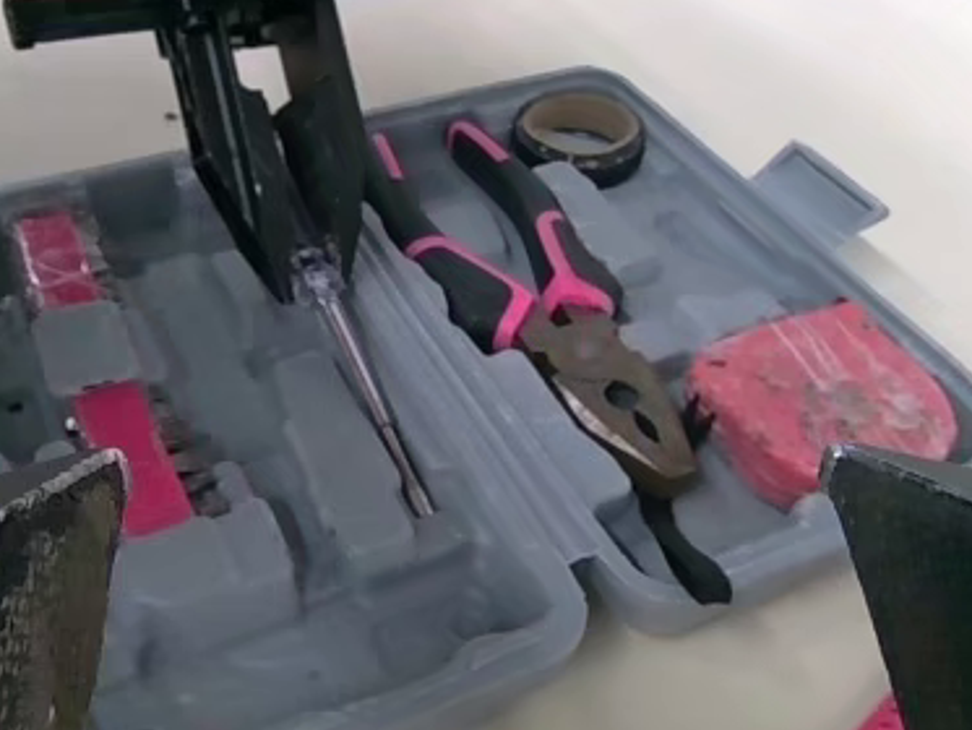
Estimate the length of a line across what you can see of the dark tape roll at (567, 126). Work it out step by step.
True span ≈ 4.3 cm
Edges: (516, 112), (641, 148)
Apparent span = √((641 - 516)² + (148 - 112)²) = 130 px
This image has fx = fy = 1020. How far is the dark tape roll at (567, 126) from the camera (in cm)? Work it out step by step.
Distance from the camera = focal length · true span / apparent span = 1020 · 4.3 / 130 = 33.7 cm
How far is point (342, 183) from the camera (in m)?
0.255
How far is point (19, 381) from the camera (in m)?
0.256
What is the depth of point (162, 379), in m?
0.255
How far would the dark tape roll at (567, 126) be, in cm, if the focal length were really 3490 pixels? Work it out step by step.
Distance from the camera = focal length · true span / apparent span = 3490 · 4.3 / 130 = 115.4 cm
